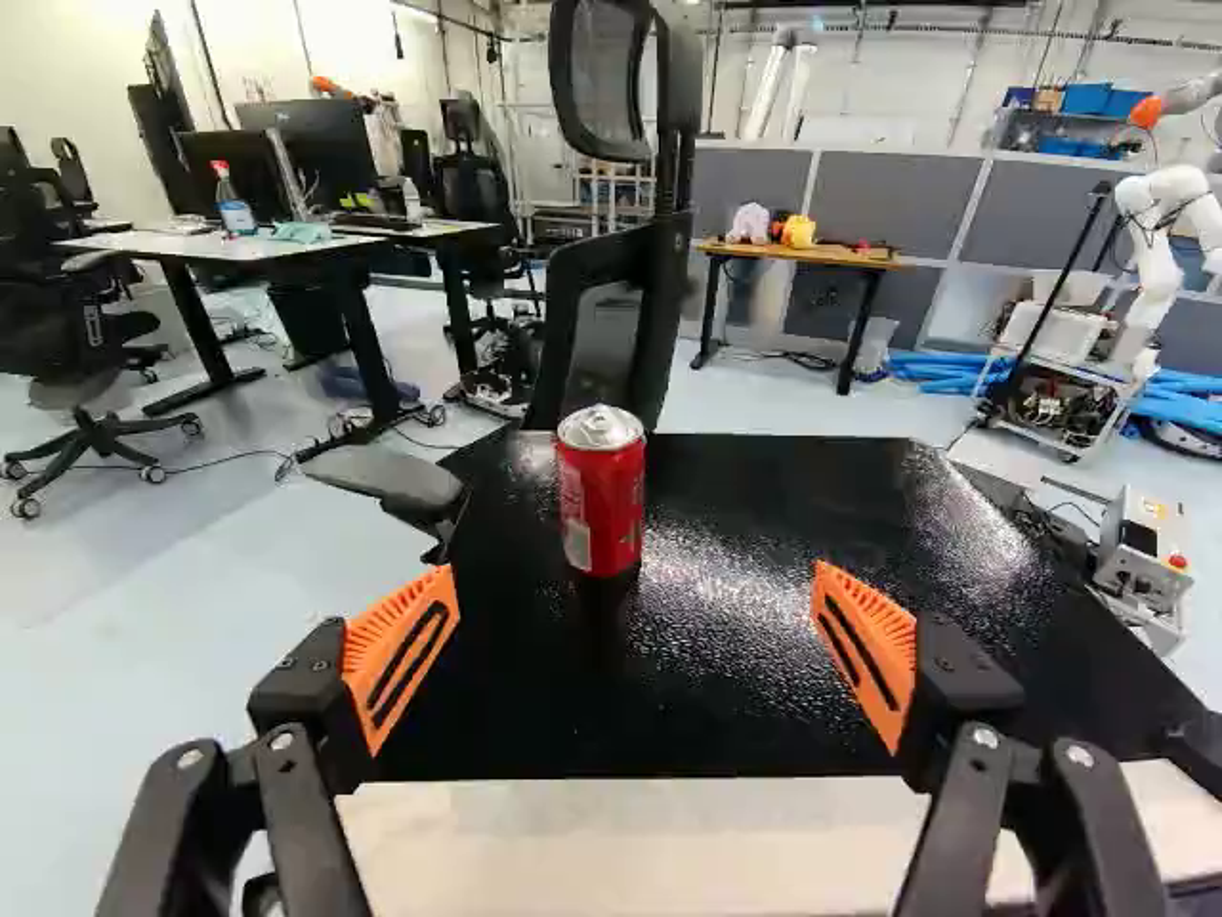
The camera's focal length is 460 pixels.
the metal can @ (602, 507) length (m): 0.115
the metal can @ (602, 507) depth (from camera) (m): 0.280
the metal can @ (602, 507) width across (m): 0.052
